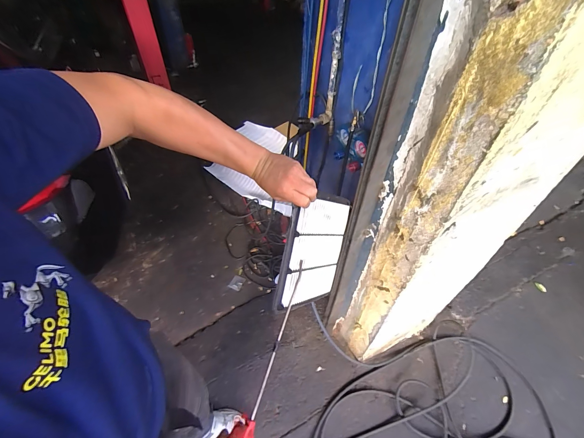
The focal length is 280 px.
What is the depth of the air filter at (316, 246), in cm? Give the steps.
Opposite edges: (323, 196), (297, 306)
Real size ≈ 26.7 cm
Size in the image = √((323 − 297)² + (306 − 196)²) = 113 px
Distance = focal length × real size / size in the image = 280 × 26.7 / 113 = 66.2 cm
